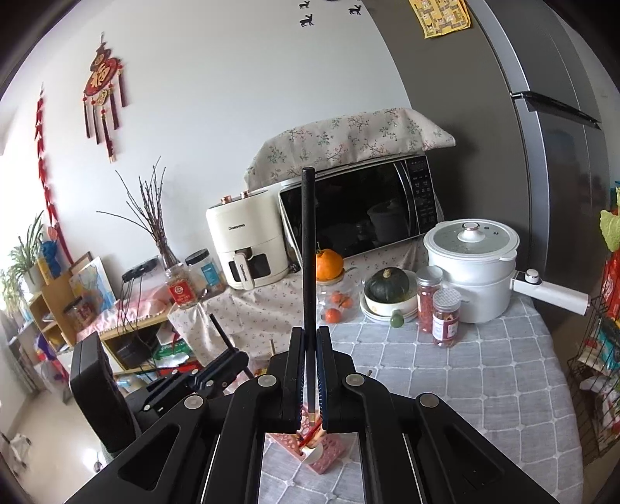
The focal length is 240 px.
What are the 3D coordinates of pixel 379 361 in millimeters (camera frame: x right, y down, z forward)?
(141, 185, 465)

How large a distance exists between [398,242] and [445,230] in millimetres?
213

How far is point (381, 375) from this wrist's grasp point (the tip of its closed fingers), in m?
0.370

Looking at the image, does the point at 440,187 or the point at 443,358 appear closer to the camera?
the point at 443,358

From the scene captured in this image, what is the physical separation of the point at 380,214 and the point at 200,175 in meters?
0.714

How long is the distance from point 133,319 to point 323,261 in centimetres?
83.3

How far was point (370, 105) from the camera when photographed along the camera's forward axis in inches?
30.43

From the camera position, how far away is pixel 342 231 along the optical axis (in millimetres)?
658

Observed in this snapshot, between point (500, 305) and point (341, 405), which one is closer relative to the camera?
point (341, 405)

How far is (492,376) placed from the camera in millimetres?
317

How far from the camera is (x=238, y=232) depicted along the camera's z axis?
68.1cm

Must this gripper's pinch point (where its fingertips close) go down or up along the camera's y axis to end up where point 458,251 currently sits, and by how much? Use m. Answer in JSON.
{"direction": "up", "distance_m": 0.079}

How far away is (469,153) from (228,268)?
0.871 metres

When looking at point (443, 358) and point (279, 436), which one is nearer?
point (279, 436)

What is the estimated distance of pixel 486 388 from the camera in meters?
0.303

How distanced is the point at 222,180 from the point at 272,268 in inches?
17.14

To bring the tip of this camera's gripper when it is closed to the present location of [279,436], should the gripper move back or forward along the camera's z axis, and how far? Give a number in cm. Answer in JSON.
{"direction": "forward", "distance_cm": 14.8}

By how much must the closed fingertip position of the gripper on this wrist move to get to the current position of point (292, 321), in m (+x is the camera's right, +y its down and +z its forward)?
(-0.067, 0.128, 0.665)

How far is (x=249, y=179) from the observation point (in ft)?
1.709

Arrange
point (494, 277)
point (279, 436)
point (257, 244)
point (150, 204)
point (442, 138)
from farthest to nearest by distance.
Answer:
point (150, 204) → point (257, 244) → point (442, 138) → point (494, 277) → point (279, 436)

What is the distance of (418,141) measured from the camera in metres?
0.532

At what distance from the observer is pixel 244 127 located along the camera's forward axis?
78.2 centimetres

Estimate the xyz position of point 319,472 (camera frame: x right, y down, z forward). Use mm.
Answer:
(11, 305, 272)

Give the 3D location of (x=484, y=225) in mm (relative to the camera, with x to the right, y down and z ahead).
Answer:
(419, -115, 462)

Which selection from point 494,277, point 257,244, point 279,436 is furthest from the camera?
point 257,244

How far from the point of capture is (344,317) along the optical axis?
2.074 ft

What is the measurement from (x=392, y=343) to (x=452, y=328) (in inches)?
5.65
